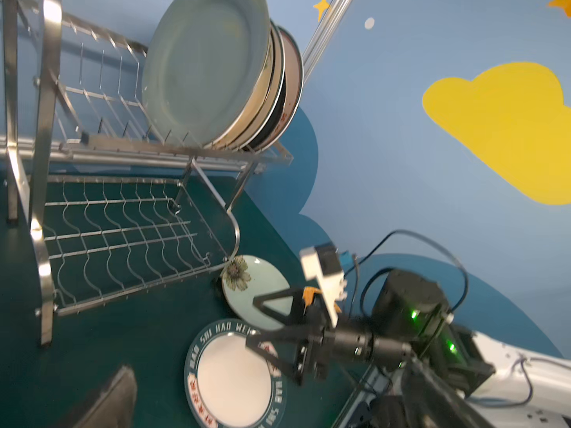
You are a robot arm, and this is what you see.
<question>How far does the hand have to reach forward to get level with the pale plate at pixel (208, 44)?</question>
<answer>0.363m more.</answer>
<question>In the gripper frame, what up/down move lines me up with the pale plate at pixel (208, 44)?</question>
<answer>Shift 0.124m up.</answer>
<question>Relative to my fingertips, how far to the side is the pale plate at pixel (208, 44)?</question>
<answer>My estimate is 0.082m left.</answer>
